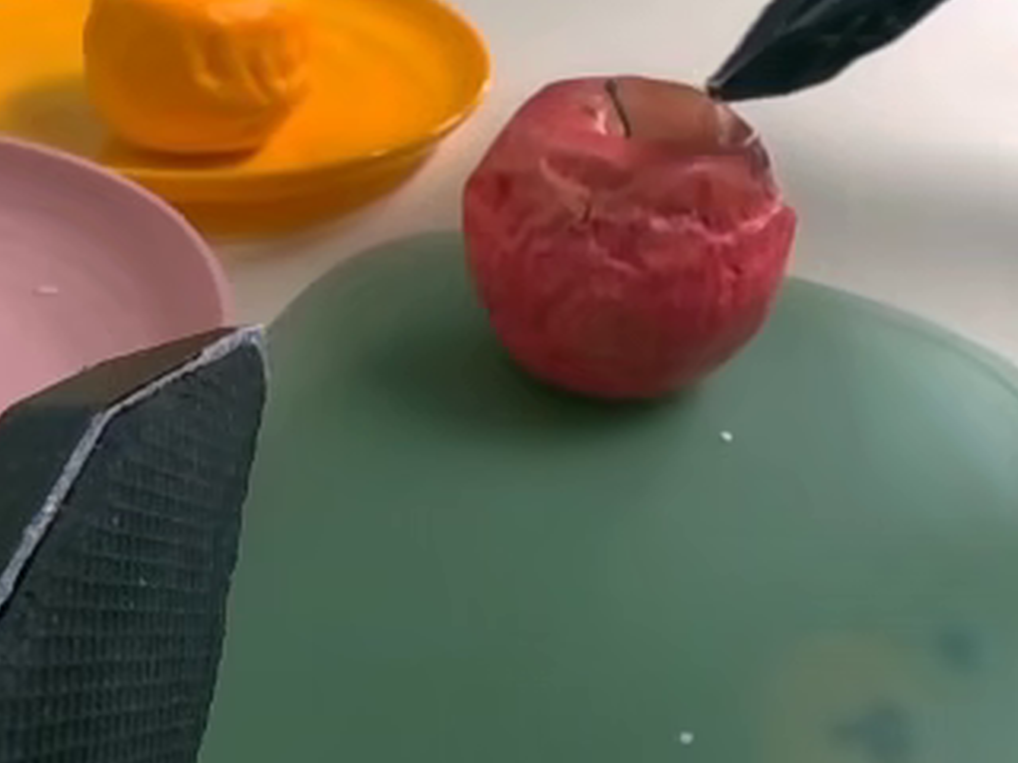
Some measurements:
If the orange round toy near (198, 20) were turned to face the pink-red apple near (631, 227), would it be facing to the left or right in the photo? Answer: right
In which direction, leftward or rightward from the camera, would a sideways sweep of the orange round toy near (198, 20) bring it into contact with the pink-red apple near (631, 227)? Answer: rightward
